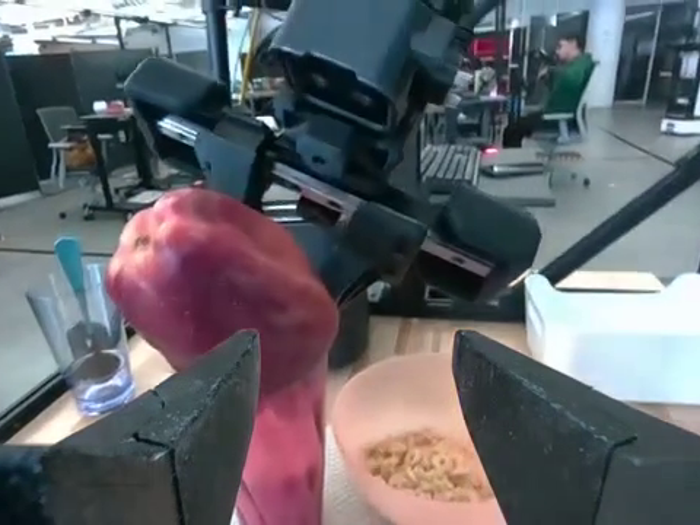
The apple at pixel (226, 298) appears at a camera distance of 0.4 ft.
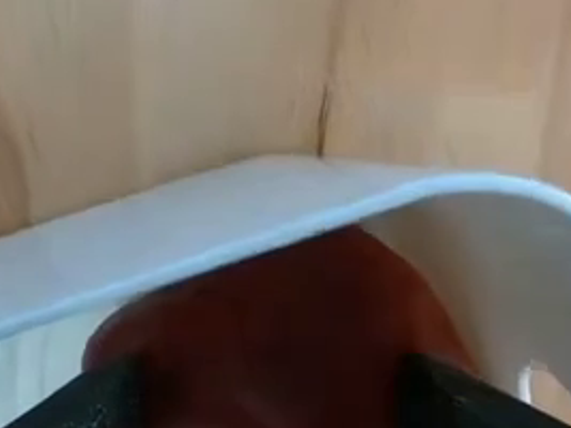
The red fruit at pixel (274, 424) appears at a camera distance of 0.3 ft.
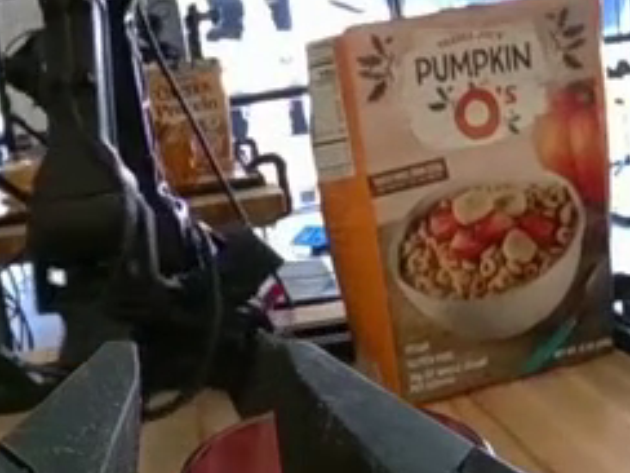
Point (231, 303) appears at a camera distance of 2.0 ft.
